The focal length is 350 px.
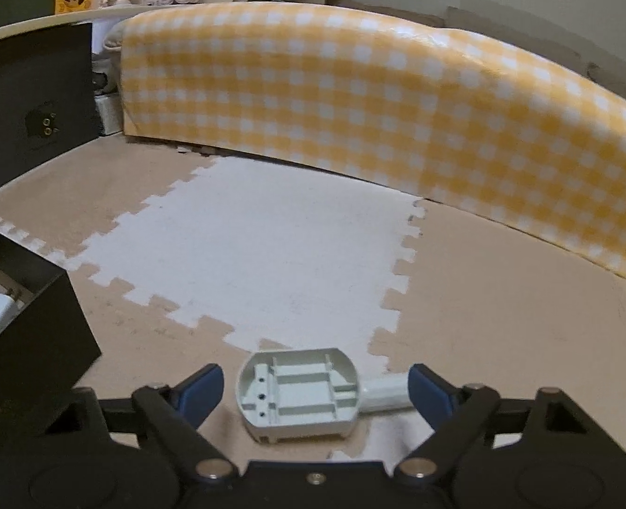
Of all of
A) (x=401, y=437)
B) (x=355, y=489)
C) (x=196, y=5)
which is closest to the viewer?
(x=355, y=489)

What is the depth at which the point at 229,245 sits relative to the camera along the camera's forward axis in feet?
1.01

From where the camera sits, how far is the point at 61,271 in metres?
0.15

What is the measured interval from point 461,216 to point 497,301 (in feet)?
0.52

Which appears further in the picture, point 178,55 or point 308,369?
point 178,55

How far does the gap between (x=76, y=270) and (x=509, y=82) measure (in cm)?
45.6

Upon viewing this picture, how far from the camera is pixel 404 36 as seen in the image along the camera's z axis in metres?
0.31

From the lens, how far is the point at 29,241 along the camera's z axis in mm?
287

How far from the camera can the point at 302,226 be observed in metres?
0.34

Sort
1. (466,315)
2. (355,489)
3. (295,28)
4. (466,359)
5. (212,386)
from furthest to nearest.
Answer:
(295,28), (466,315), (466,359), (212,386), (355,489)

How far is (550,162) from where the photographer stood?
0.32 meters

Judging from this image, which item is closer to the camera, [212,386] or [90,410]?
[90,410]

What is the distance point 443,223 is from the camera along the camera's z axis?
0.38 metres

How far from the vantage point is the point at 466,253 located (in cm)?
33.3

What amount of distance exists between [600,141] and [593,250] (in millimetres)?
159

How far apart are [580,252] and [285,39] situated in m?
0.46

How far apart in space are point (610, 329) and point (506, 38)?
1457mm

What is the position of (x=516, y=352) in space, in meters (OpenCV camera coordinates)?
(0.155, 0.072, 0.225)

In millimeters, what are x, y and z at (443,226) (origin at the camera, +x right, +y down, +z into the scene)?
(147, -33, 375)

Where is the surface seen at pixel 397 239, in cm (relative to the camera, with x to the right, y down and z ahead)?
(8.4, -1.6, 34.1)

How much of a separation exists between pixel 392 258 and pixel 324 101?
0.22 meters

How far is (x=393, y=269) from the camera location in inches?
11.74
